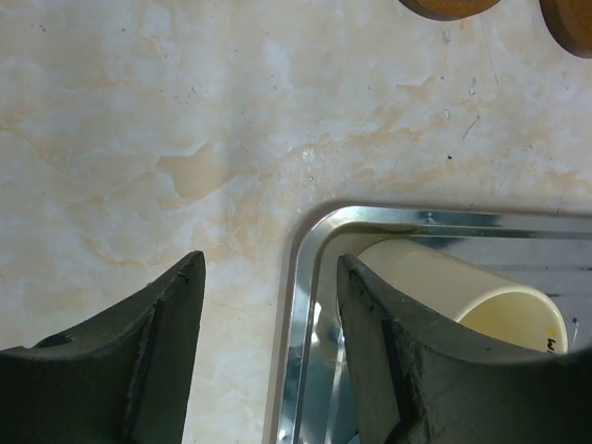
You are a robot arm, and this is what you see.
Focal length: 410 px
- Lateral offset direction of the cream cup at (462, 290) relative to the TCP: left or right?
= right
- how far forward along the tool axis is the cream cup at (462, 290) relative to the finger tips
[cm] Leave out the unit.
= 1.2
